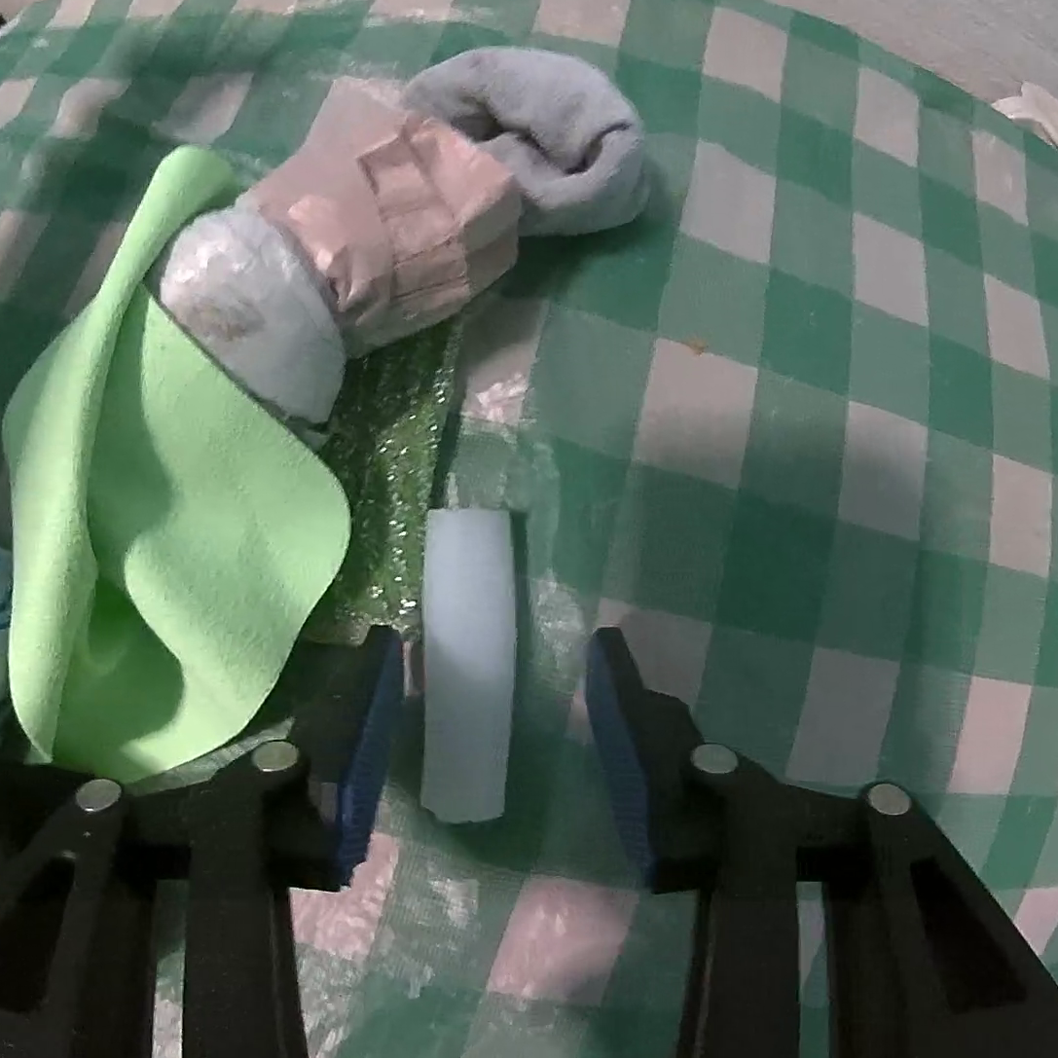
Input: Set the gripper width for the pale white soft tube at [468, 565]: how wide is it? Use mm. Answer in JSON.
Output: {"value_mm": 19}
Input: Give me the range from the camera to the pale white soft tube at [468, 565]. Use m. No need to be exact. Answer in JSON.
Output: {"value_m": 0.13}
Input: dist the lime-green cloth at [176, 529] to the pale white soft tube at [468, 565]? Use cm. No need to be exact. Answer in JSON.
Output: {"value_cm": 6}
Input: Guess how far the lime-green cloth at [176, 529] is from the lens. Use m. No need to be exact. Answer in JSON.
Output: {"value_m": 0.10}
